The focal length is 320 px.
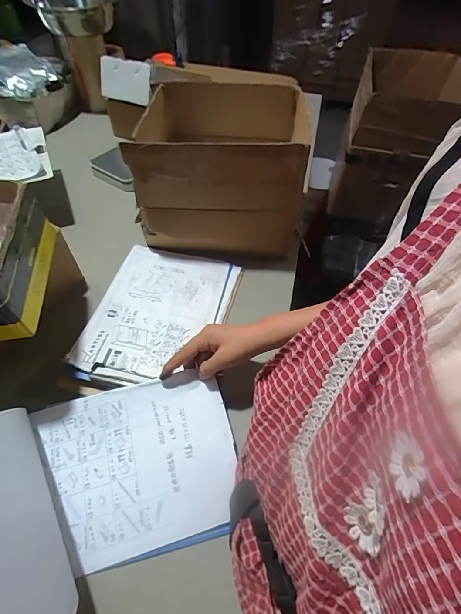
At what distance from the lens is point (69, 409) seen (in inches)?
18.39

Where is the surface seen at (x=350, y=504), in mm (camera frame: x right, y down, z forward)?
(77, 128, 209)

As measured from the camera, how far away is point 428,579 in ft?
0.452

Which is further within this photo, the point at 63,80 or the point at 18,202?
the point at 63,80

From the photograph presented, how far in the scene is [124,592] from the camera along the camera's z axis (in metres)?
0.375

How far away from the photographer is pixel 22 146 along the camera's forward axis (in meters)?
0.737

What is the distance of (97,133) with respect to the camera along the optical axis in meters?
1.013

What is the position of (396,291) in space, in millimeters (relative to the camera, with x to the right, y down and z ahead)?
(106, -10, 205)

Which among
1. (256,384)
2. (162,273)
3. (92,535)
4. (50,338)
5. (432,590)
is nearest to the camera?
(432,590)

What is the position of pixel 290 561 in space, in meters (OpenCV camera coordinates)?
(0.047, 0.200, 0.254)

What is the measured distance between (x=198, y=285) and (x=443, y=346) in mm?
496

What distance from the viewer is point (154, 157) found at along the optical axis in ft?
1.730

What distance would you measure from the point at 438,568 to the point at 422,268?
0.151m

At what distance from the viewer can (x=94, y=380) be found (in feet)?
1.652

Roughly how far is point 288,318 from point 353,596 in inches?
12.30

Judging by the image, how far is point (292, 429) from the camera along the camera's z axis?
252 mm

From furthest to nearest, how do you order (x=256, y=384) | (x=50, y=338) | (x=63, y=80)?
(x=63, y=80), (x=50, y=338), (x=256, y=384)

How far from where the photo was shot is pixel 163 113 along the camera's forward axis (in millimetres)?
678

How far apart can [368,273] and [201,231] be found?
45.3 centimetres

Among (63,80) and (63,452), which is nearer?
(63,452)

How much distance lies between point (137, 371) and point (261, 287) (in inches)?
11.22

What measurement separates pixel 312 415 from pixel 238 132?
706 mm

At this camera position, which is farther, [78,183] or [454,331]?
[78,183]
